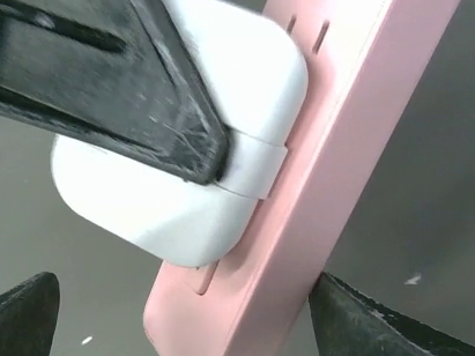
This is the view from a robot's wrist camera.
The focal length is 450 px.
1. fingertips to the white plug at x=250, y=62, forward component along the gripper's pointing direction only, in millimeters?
11 millimeters
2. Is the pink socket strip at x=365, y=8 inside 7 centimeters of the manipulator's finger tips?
Nope
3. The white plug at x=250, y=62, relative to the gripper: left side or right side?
Right
